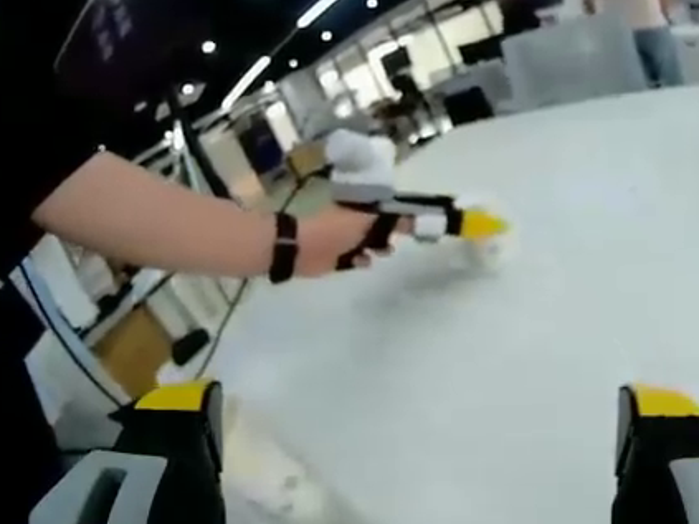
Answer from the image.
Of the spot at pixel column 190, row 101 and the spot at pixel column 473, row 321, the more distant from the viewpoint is the spot at pixel column 190, row 101.
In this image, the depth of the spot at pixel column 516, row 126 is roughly 85.0 cm.
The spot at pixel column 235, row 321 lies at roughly 65.4 cm from the camera.
